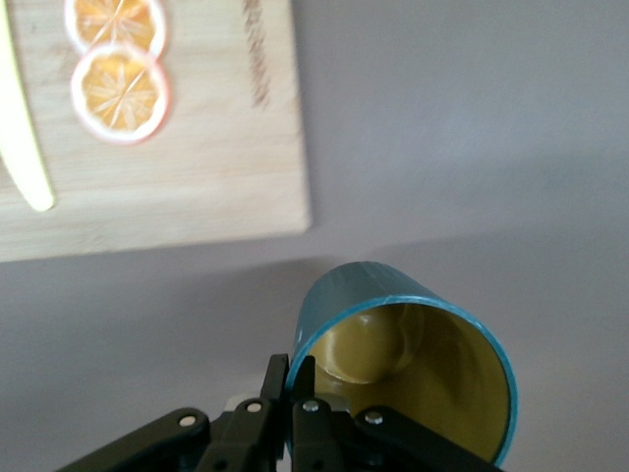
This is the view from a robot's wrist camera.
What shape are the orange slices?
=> Round
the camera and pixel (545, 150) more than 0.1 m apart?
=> yes
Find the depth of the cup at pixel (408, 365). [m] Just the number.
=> 0.215
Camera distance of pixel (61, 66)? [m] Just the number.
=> 0.230
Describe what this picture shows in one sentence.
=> A black gripper is at the rim of a blue cup with a yellowish inside, near a wooden board with orange slices and a pale yellow knife-like object on it.
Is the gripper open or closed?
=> It is nearly closed, with the cup's rim between its fingers.
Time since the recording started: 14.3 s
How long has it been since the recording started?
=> 14.3 s
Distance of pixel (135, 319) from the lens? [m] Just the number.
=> 0.272
